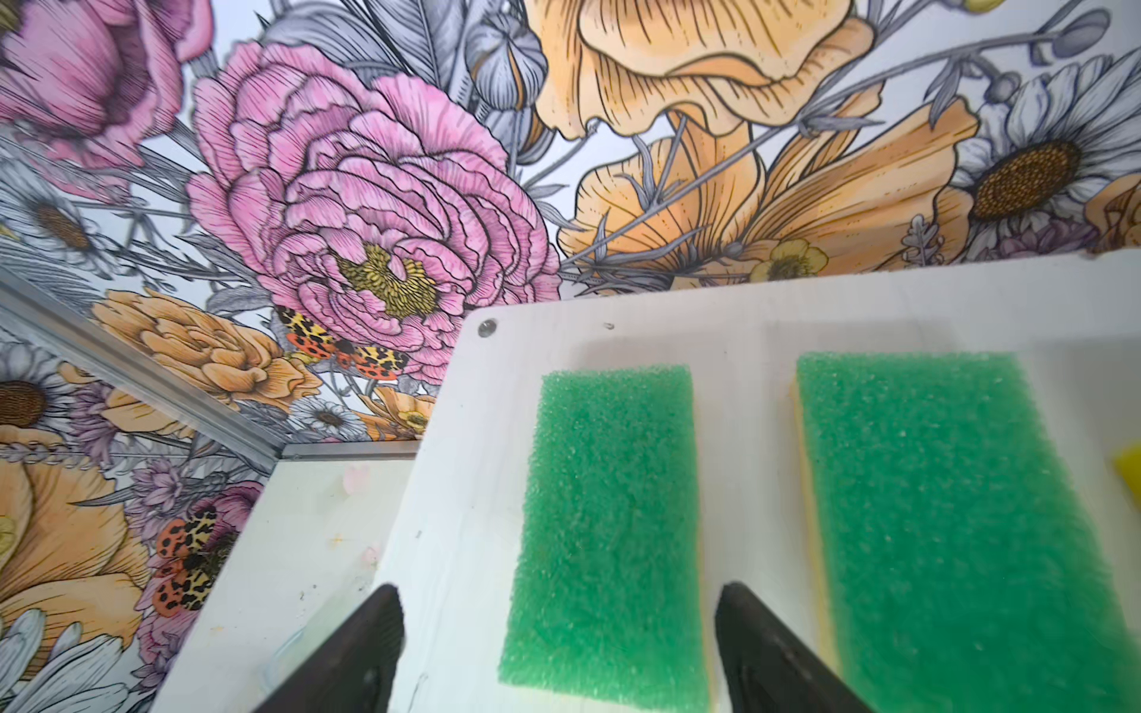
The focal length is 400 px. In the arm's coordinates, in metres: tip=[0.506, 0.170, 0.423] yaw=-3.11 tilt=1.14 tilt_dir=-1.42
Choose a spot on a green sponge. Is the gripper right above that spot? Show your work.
Green sponge: at (604, 622)
Where the gripper would land: (593, 633)
Offset right in the image ~ 0.003 m
Offset up in the image ~ 0.003 m
Image right, in the arm's axes = (cos(yaw), sin(yaw)) = (cos(-3.11), sin(-3.11)) = (-1.000, -0.032)
Image up, in the arm's axes = (-sin(yaw), cos(yaw)) = (0.032, -1.000)
Move = offset right * image right + offset up * image up = 0.003 * (-1.000, -0.032) + 0.003 * (0.032, -1.000) = (-0.003, -0.003) m
Target = tip + move = (0.506, 0.170) + (-0.003, -0.003) = (0.503, 0.167) m
Distance to move = sqrt((-0.003)**2 + (-0.003)**2) = 0.004 m
Lined up (within 0.02 m)? 0.004 < 0.02, so yes
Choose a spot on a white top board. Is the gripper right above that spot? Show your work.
White top board: at (945, 305)
Where the gripper would land: (593, 633)
Offset right in the image ~ 0.165 m
Offset up in the image ~ 0.115 m
Image right, in the arm's axes = (cos(yaw), sin(yaw)) = (cos(-3.11), sin(-3.11)) = (-1.000, -0.032)
Image up, in the arm's axes = (-sin(yaw), cos(yaw)) = (0.032, -1.000)
Move = offset right * image right + offset up * image up = 0.165 * (-1.000, -0.032) + 0.115 * (0.032, -1.000) = (-0.161, -0.120) m
Target = tip + move = (0.506, 0.170) + (-0.161, -0.120) = (0.345, 0.050) m
Distance to move = sqrt((-0.161)**2 + (-0.120)**2) = 0.201 m
Lined up (within 0.02 m)? 0.201 >= 0.02, so no
